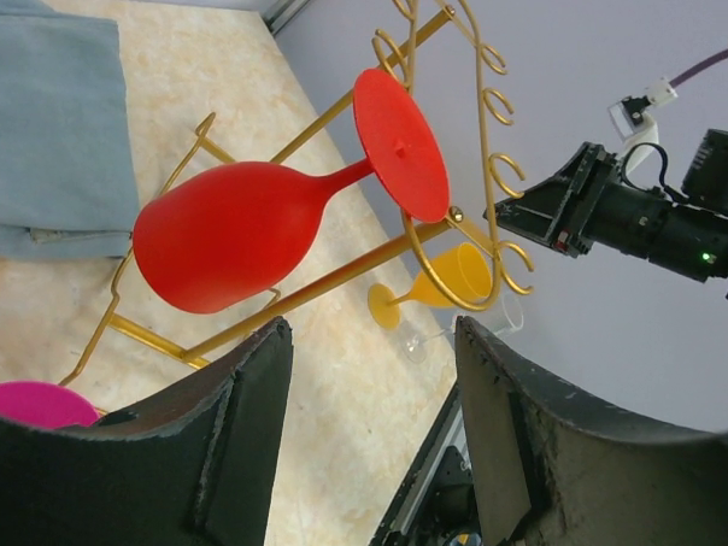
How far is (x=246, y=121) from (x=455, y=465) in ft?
1.923

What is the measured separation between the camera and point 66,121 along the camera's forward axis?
1.416 feet

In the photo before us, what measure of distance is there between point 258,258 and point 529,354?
715 mm

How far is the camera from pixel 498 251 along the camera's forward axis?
26.2 cm

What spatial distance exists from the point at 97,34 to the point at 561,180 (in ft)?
1.551

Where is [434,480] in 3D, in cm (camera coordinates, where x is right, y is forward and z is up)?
(9.9, 66.2, -29.2)

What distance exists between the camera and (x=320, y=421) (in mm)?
562

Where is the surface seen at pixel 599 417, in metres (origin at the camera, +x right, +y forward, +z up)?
(0.037, 0.073, -0.023)

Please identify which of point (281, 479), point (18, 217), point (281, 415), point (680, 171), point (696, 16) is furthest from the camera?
point (680, 171)

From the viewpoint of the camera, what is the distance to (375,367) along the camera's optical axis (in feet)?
2.206

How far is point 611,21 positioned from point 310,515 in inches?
27.94

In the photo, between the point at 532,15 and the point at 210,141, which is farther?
the point at 532,15

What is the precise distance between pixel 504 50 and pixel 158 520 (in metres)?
0.748

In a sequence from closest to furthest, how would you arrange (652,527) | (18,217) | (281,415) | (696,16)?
(652,527) < (281,415) < (18,217) < (696,16)

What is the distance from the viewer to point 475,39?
398 mm

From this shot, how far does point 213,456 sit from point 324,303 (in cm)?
56.3

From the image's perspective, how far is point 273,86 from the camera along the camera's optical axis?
0.726 meters

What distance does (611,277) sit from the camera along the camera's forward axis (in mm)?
725

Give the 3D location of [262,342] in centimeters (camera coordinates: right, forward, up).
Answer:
(-2.6, 12.1, -1.8)

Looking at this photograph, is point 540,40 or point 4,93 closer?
point 4,93

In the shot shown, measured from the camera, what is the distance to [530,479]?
78mm

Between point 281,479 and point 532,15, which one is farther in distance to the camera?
point 532,15

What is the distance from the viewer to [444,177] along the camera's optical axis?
0.777 ft
